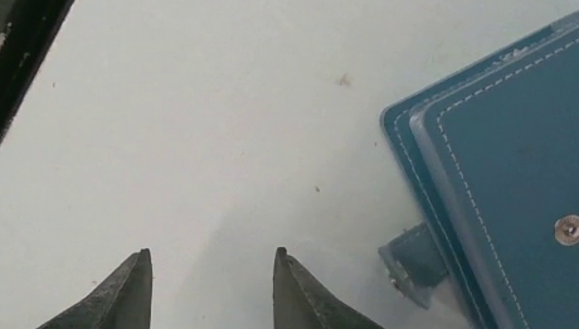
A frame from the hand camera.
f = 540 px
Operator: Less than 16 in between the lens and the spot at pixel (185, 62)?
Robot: yes
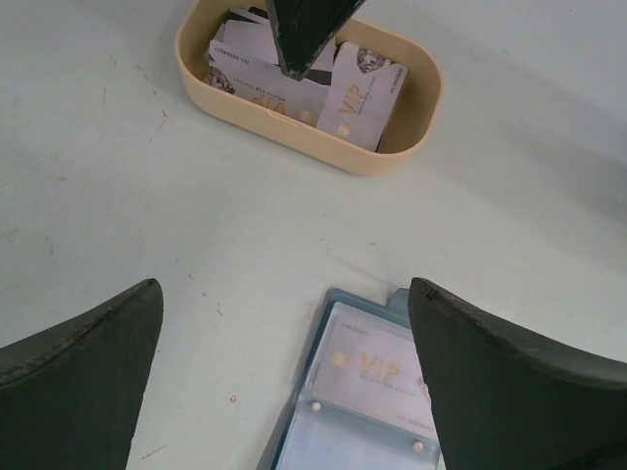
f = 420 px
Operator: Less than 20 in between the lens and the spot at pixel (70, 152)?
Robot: yes
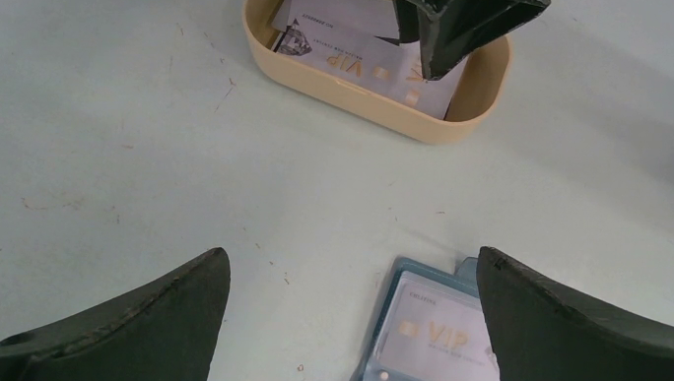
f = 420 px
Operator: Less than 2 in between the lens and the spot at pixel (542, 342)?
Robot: no
